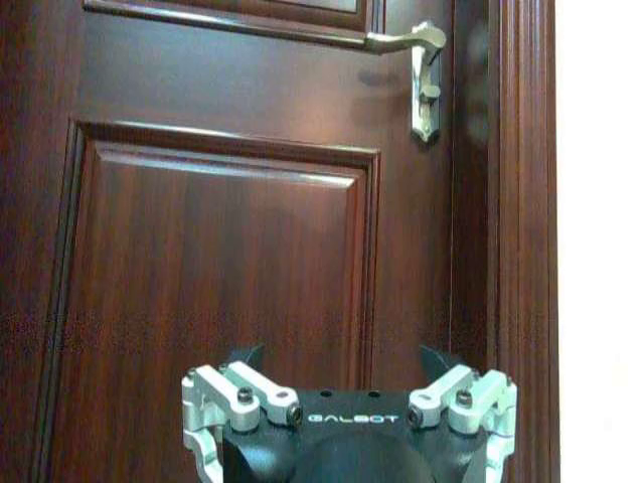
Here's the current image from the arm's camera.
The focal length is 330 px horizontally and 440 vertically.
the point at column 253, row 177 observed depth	48.9 cm
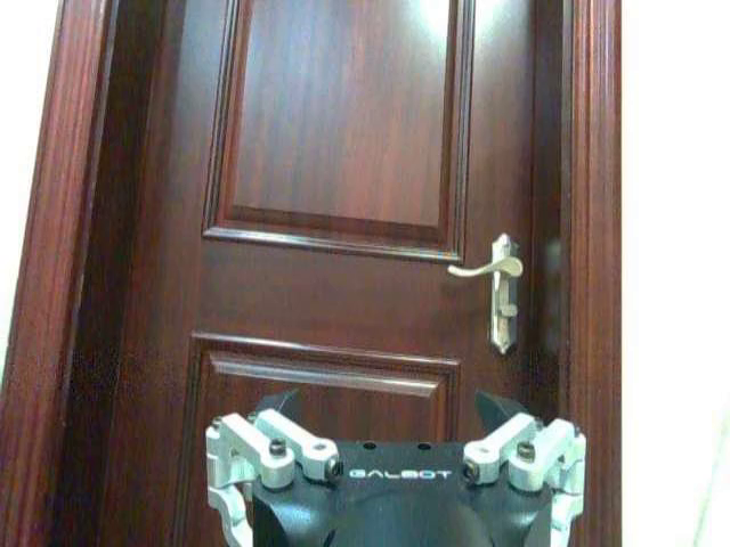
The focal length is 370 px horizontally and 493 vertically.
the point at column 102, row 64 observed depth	56.0 cm
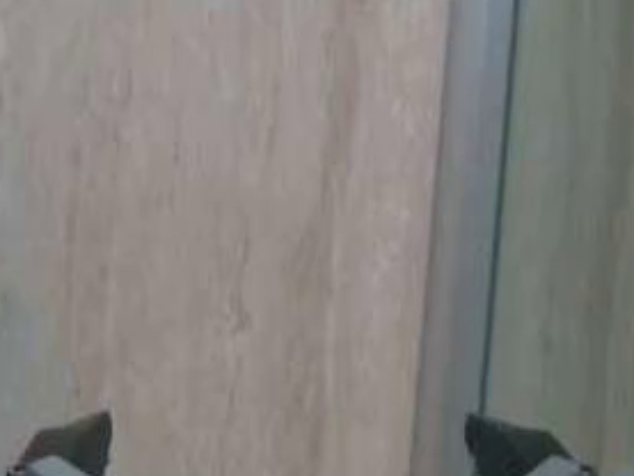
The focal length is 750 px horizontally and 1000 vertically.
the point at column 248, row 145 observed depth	53.0 cm
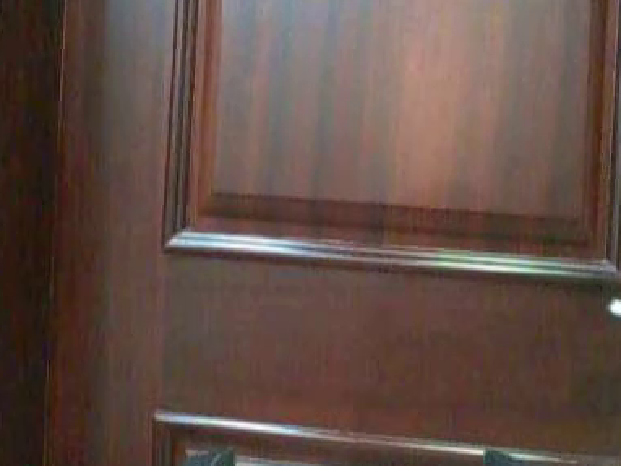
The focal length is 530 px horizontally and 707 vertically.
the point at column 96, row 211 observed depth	55.1 cm
